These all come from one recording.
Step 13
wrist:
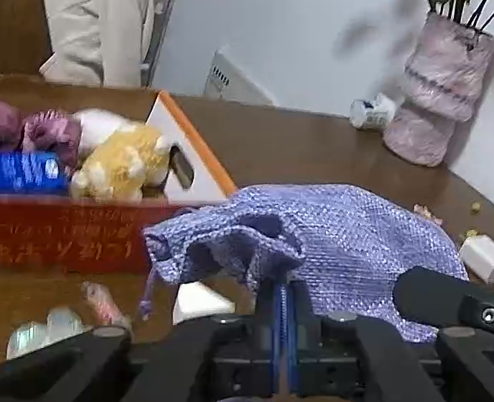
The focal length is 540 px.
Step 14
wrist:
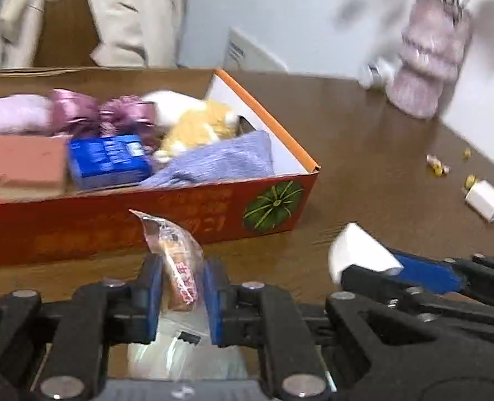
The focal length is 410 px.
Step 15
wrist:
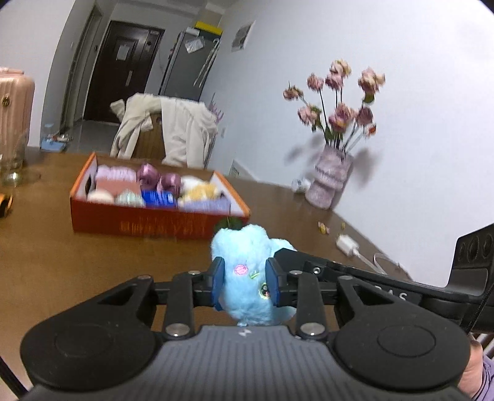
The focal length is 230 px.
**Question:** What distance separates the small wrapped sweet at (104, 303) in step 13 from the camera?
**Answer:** 370 mm

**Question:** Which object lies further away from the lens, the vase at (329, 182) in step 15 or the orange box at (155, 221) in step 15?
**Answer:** The vase

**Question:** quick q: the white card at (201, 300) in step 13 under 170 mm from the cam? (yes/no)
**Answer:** No

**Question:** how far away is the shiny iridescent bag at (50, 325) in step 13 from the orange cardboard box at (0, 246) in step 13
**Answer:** 98 mm

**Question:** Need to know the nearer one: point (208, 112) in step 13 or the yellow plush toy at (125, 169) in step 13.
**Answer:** The yellow plush toy at (125, 169) in step 13

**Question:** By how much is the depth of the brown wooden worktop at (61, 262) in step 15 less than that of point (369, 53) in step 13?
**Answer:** 844 mm

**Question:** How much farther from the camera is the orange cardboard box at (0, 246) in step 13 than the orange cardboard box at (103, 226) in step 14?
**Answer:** 63 mm

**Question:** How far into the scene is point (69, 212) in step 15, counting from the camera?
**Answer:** 345 mm

